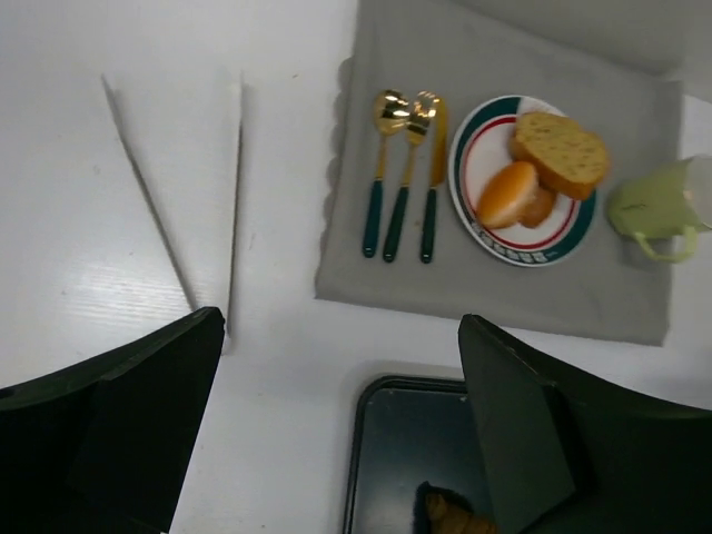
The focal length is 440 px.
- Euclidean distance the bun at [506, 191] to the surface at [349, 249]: 17.5 centimeters.
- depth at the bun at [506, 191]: 45.6 centimeters.
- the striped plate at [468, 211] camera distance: 47.7 centimeters.
